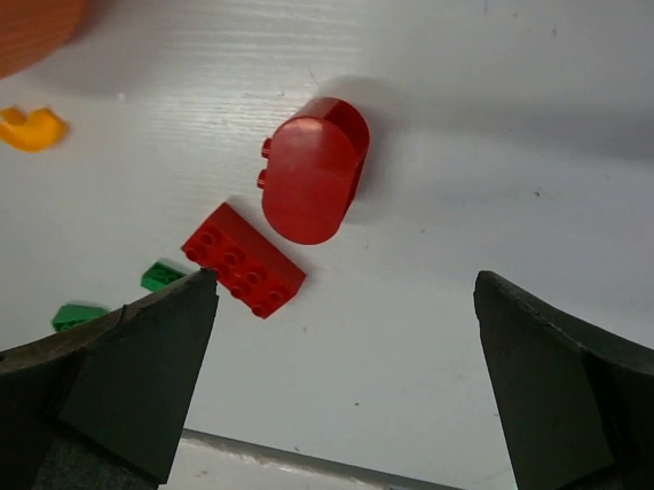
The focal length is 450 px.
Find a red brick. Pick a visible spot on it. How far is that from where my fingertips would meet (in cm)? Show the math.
Where the fingertips would meet: at (343, 280), depth ≈ 14.9 cm
Red brick: at (243, 259), depth ≈ 24.5 cm
Forward = object depth - fingertip depth = 24.5 - 14.9 = 9.6 cm
Right of the fingertips ≈ -5.8 cm
Down from the fingertips ≈ 0.1 cm
Straight-line distance = √(forward² + right² + down²) = √(9.6² + (-5.8)² + 0.1²) = 11.2 cm
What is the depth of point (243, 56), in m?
0.21
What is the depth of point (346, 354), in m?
0.29
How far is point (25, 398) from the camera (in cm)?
6.7
